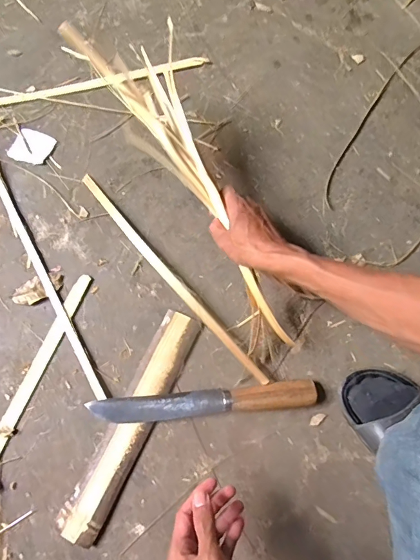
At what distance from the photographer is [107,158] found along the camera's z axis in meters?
0.658

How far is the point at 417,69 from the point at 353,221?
325 mm

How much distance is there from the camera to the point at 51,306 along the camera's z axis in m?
0.587

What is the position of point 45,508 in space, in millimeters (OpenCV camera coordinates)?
(-212, 296, 515)

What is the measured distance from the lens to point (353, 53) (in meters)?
0.720

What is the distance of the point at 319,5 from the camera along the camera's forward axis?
0.739 meters

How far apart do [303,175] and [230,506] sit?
487mm

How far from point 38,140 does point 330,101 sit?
50.0 centimetres

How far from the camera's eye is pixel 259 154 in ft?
2.165

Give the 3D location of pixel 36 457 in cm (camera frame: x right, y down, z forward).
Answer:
(-23.2, 23.8, 53.3)

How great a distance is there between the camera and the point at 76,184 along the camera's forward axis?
2.112 ft

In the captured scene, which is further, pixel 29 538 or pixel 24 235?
pixel 24 235

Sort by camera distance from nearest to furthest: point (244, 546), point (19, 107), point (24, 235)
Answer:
point (244, 546), point (24, 235), point (19, 107)

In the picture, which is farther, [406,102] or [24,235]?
[406,102]

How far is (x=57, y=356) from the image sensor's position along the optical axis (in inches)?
22.33

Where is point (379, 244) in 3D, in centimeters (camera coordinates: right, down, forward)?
(26.2, -5.5, 61.7)

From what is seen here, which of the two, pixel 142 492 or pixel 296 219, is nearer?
pixel 142 492

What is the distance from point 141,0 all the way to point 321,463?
84.4 centimetres

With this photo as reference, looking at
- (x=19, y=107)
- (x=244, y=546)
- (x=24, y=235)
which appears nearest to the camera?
(x=244, y=546)

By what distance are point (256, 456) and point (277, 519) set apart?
79 millimetres

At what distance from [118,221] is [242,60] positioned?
37.2 centimetres

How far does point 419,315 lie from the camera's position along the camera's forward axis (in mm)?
353

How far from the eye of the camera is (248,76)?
70.0 centimetres
